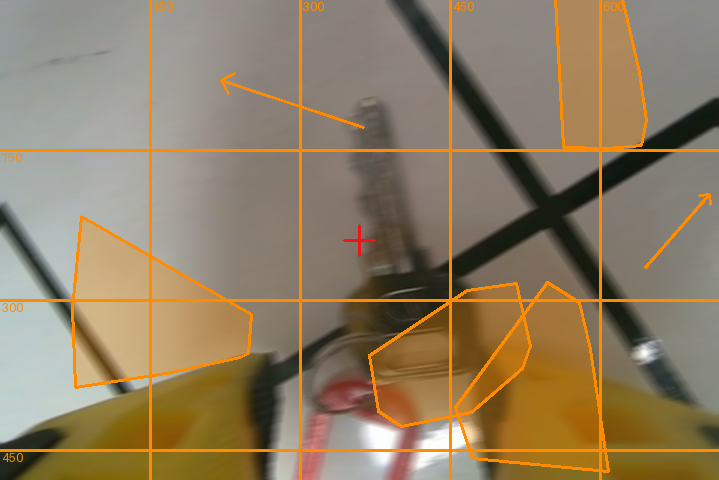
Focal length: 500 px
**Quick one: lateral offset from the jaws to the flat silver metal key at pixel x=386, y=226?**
right 0.2 centimeters

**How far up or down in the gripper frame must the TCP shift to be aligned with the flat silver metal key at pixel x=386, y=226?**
up 2.5 centimeters

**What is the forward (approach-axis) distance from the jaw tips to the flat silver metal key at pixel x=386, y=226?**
1.2 centimeters

